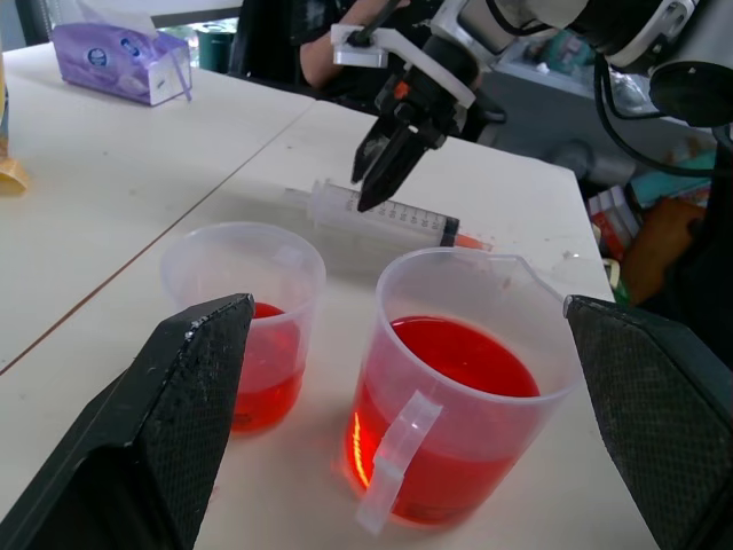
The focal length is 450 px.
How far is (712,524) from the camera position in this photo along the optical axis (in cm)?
6.4

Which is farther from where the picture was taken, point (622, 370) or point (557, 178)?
point (557, 178)

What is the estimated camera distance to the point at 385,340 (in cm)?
17.3

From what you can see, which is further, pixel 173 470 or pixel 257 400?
pixel 257 400

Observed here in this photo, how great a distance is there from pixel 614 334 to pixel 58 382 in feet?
0.880

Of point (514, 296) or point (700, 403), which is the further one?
point (514, 296)

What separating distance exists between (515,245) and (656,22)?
0.215 metres

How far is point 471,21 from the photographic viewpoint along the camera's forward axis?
0.315m

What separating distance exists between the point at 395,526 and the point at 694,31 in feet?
1.119

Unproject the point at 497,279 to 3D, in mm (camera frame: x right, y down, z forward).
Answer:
(67, 0, 230)

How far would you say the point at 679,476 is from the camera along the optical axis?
0.064m

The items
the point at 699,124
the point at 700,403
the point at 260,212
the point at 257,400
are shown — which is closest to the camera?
the point at 700,403

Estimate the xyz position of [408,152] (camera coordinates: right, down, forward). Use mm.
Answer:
(31, -93, 333)

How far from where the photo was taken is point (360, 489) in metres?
0.228

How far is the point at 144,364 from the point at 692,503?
8.0 centimetres

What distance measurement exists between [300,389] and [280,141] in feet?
1.173

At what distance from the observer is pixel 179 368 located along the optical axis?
0.066 metres

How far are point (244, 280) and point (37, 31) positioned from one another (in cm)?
92.4

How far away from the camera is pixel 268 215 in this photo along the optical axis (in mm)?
404

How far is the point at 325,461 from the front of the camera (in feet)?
0.776

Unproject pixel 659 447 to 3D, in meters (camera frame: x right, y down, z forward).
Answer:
(0.045, 0.026, 0.069)

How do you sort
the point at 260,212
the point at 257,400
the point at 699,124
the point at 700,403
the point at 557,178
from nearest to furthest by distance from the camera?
the point at 700,403, the point at 257,400, the point at 699,124, the point at 260,212, the point at 557,178

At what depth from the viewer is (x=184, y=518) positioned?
2.61 inches
